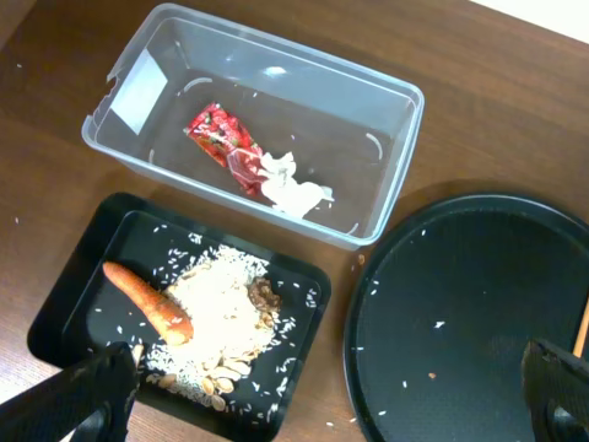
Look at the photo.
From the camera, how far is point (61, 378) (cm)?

roughly 7.8 centimeters

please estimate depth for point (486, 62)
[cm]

roughly 53.4 centimeters

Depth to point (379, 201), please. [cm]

roughly 44.1 centimeters

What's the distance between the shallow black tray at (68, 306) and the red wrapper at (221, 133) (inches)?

roughly 10.2 inches

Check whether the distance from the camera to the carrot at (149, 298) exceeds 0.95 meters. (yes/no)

no

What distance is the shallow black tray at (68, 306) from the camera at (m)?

roughly 0.455 meters

